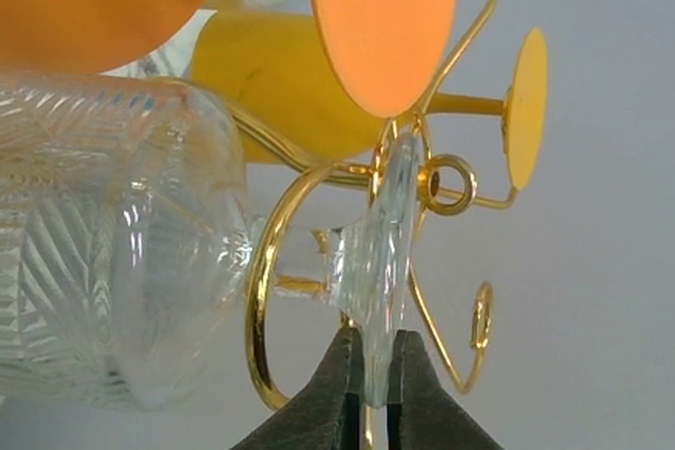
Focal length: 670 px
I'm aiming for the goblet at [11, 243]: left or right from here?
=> Left, as far as I can tell.
